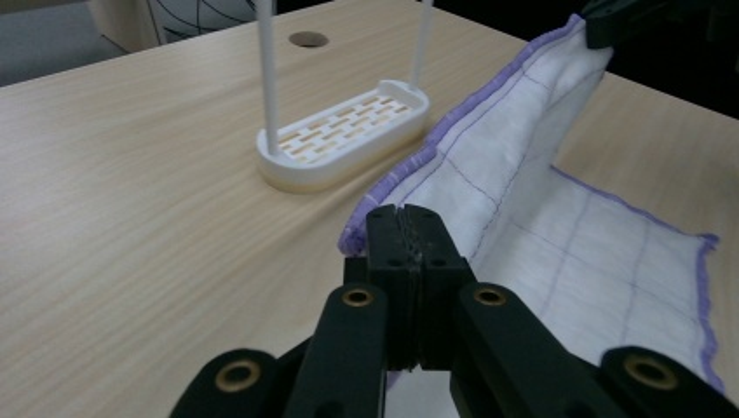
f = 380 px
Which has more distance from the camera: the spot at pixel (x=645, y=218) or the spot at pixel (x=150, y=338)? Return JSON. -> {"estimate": "spot at pixel (x=645, y=218)"}
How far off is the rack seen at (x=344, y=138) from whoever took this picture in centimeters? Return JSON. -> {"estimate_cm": 31.0}
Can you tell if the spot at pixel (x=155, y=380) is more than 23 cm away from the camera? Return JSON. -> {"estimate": false}
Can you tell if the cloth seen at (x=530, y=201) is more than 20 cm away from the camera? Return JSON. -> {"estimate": true}
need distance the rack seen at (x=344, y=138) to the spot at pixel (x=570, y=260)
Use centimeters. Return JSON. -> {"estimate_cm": 19.2}
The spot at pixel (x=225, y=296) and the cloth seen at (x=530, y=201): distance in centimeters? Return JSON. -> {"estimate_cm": 23.1}
